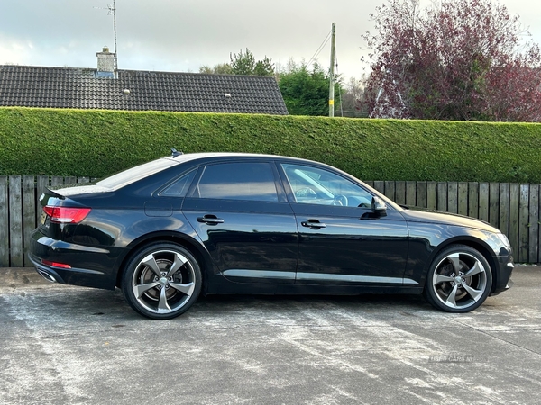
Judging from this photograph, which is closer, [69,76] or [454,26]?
[454,26]

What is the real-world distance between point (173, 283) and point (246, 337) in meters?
0.91

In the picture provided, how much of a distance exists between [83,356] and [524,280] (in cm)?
633

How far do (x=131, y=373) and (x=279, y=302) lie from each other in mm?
2597

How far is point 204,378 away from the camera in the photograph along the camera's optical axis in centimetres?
429

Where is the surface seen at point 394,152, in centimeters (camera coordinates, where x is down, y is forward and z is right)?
(-79, 976, 197)

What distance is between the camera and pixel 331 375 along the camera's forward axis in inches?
174

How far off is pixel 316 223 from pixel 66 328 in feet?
8.26

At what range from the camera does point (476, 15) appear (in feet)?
58.3

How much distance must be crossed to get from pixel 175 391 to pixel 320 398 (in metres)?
0.95

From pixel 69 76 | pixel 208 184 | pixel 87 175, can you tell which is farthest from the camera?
pixel 69 76

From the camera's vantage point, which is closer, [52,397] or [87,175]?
[52,397]

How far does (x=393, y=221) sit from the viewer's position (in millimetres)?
6312

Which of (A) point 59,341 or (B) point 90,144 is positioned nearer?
(A) point 59,341

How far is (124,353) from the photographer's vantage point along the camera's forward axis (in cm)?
479

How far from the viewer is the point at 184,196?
231 inches

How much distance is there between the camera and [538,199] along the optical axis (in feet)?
32.7

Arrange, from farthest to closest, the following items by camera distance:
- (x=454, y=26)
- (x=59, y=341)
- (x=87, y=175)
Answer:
(x=454, y=26) → (x=87, y=175) → (x=59, y=341)

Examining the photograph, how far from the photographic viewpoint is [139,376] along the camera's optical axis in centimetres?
429

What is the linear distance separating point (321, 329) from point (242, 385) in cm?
161

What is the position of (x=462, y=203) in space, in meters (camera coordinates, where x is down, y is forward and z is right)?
(0.02, 9.73, 3.03)

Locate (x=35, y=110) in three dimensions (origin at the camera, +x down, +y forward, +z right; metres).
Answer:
(-1.29, 8.60, -3.28)

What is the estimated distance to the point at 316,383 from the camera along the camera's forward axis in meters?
4.24
